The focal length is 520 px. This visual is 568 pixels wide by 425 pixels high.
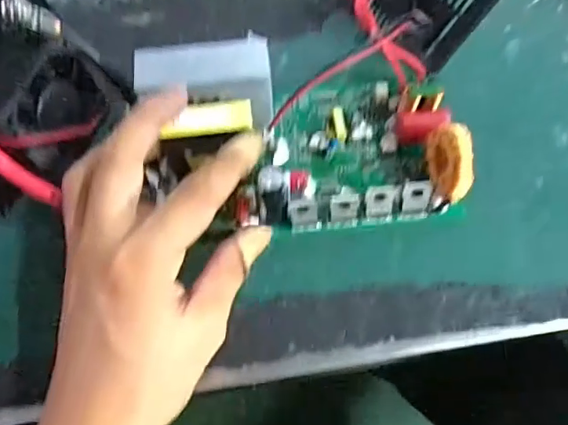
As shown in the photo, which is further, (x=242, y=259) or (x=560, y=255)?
(x=560, y=255)

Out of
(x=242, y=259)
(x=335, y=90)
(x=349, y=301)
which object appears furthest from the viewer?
(x=335, y=90)

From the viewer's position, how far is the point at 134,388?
0.210 meters

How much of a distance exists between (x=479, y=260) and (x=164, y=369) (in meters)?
0.173

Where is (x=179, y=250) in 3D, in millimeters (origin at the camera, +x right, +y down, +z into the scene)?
(-44, 16, 220)

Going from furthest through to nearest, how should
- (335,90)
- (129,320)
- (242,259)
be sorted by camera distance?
(335,90) → (242,259) → (129,320)

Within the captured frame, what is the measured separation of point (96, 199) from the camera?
0.225 meters

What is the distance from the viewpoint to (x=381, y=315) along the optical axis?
272 millimetres

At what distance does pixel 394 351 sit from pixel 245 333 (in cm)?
7.7

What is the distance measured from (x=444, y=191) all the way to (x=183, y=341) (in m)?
0.150

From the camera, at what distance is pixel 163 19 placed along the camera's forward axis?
353mm

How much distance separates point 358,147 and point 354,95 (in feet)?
0.119

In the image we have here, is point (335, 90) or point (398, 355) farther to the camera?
point (335, 90)

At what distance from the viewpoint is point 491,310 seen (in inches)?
10.72

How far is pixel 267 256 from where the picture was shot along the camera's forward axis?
0.932ft

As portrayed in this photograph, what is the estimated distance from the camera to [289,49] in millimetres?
341

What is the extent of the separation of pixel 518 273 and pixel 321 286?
106mm

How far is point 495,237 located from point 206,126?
166mm

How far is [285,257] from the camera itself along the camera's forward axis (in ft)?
0.935

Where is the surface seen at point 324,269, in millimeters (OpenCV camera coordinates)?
(22, 31, 284)

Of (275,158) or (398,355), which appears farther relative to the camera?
(275,158)

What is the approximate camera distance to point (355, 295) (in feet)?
0.912

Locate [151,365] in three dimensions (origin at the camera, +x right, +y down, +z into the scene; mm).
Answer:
(-54, 62, 212)
